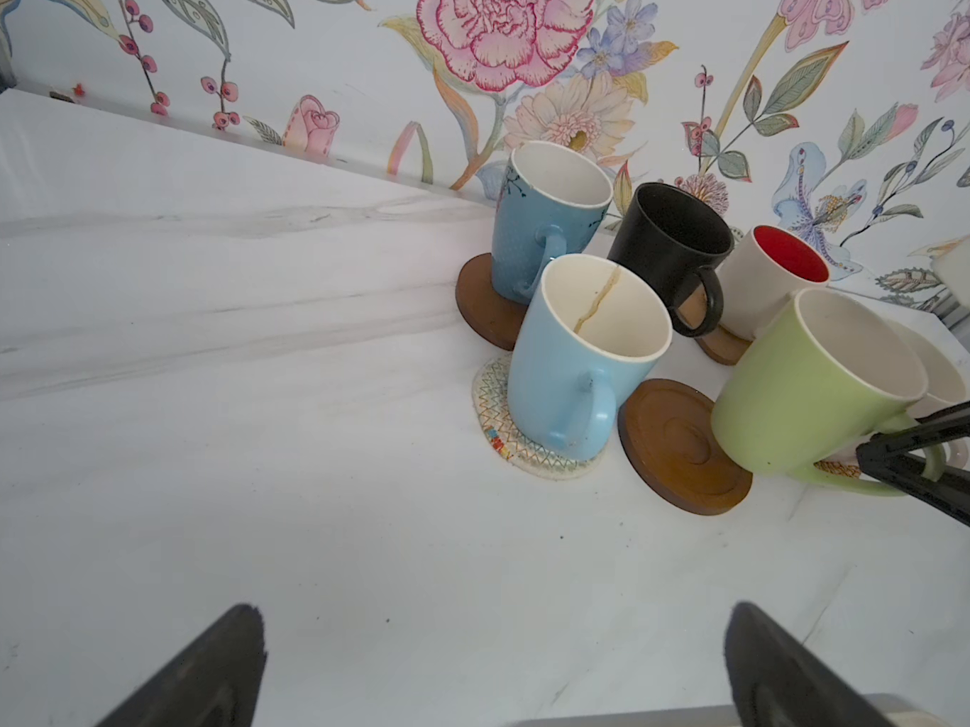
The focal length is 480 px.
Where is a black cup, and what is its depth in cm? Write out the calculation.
Location: (688, 254)
Opposite edges: (630, 201), (723, 301)
Apparent size = sqrt((723 - 630)**2 + (301 - 201)**2) = 137 px
Real size ~ 10.0 cm
Distance from the camera = focal length * real size / apparent size = 480 * 10.0 / 137 = 35.0 cm
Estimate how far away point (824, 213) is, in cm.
61.8
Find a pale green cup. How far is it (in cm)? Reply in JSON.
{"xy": [825, 384], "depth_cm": 25.8}
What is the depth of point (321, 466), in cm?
28.3
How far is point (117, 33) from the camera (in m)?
0.426
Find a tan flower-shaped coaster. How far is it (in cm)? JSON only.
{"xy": [518, 449], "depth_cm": 32.4}
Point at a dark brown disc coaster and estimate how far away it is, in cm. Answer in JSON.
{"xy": [674, 452], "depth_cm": 36.1}
